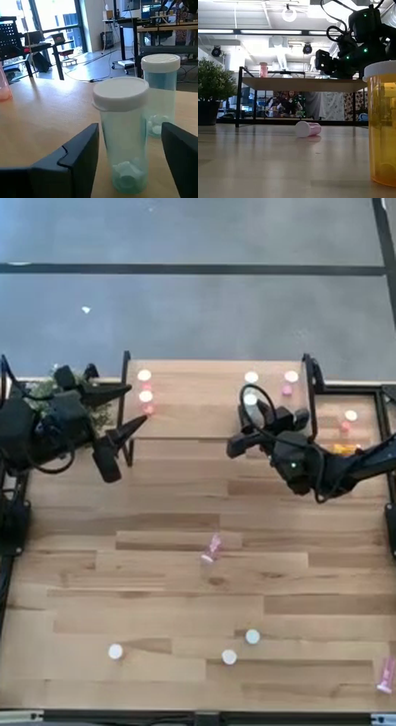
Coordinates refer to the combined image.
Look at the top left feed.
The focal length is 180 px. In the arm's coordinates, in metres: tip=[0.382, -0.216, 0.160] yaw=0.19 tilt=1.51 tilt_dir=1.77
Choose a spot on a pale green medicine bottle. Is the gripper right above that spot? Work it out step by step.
Pale green medicine bottle: at (121, 137)
Where the gripper would land: (136, 161)
Gap right in the picture ≈ -0.006 m
Gap up in the picture ≈ -0.023 m (measured in the arm's xy plane; from this camera angle, the point appears above the landing spot)
Picture right, in the arm's axes = (cos(yaw), sin(yaw)) = (cos(0.19), sin(0.19)) = (0.982, 0.189)
Picture up, in the arm's axes = (-sin(yaw), cos(yaw)) = (-0.189, 0.982)
Move = gap right * picture right + gap up * picture up = -0.006 * (0.982, 0.189) + (-0.023) * (-0.189, 0.982) = (-0.002, -0.024) m
Goal = tip + move = (0.382, -0.216) + (-0.002, -0.024) = (0.380, -0.240) m
Length of the move = sqrt((-0.002)^2 + (-0.024)^2) = 0.024 m
Lined up (within 0.02 m)? 0.024 >= 0.02, so no
